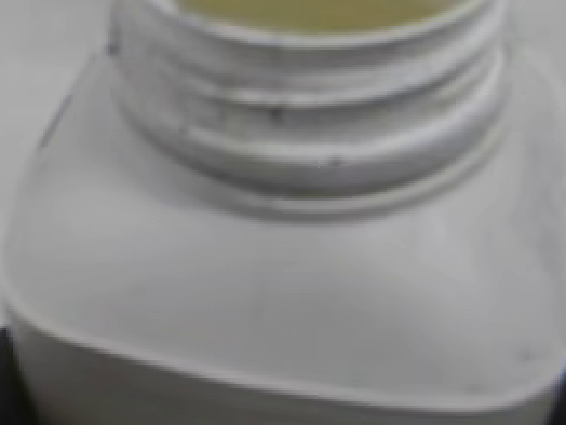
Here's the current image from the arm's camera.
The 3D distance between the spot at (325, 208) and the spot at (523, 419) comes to 1 inch.
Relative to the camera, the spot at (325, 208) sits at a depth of 4 inches.
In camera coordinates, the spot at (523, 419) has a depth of 4 inches.
